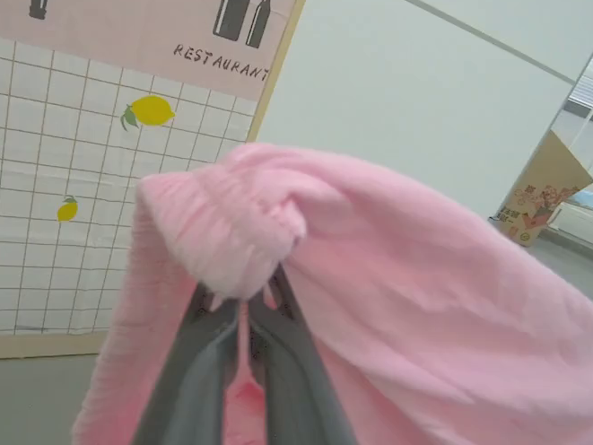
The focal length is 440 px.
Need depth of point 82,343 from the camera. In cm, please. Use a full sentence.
In this image, the depth of point 82,343 is roughly 88.1 cm.

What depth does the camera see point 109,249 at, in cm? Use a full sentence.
Seen from the camera, point 109,249 lies at a depth of 79.5 cm.

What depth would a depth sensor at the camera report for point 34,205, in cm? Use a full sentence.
From the lens, point 34,205 is about 68.0 cm away.

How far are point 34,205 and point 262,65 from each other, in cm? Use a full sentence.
Going straight from point 34,205 to point 262,65 covers 45.7 cm.

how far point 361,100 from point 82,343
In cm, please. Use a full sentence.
The segment joining point 361,100 and point 82,343 has a length of 86.7 cm.

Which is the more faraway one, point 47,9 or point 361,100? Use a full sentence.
Of point 47,9 and point 361,100, the one sitting further away is point 361,100.

